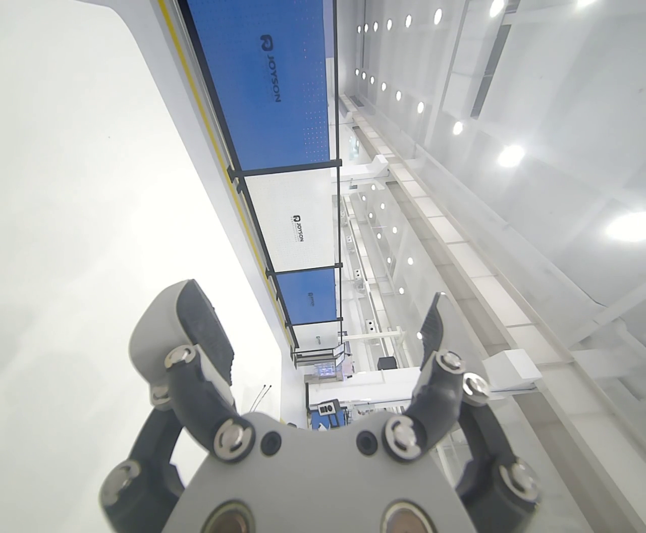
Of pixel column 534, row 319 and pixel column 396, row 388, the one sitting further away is pixel column 396, row 388.
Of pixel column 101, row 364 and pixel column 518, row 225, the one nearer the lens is pixel column 101, row 364.
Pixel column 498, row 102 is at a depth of 11.0ft.
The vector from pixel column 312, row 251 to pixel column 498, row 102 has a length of 12.1ft.
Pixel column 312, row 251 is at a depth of 8.8ft.
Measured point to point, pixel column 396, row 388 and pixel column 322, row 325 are 7.7ft apart.
